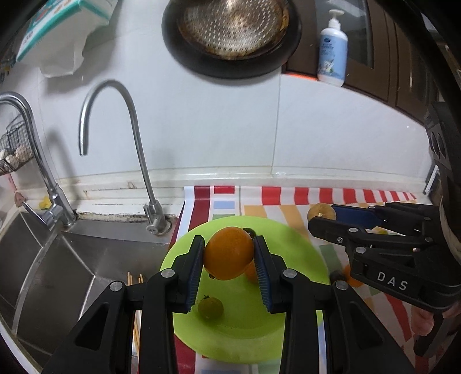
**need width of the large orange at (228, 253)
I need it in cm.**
It measures about 2.9 centimeters.

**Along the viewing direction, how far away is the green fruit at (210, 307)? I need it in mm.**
Somewhere near 162 millimeters.

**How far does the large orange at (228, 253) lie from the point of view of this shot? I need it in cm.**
Around 10.2 centimeters.

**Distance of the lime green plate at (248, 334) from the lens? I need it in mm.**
149 millimeters, roughly.

